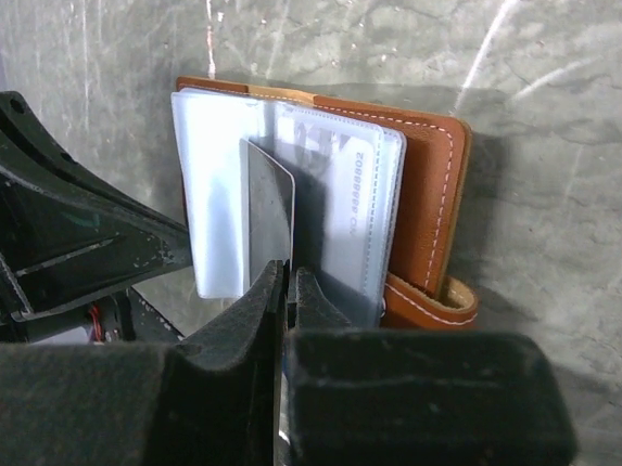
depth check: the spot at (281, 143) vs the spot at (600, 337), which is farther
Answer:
the spot at (281, 143)
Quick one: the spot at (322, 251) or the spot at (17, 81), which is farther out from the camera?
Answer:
the spot at (17, 81)
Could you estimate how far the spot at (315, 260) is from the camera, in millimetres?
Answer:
approx. 143 mm
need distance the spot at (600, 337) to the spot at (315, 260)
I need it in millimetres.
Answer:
approx. 81 mm
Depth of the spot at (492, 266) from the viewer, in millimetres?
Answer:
approx. 118 mm
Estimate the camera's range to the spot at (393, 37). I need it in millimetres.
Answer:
approx. 123 mm
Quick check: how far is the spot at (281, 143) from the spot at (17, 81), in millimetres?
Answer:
approx. 497 mm
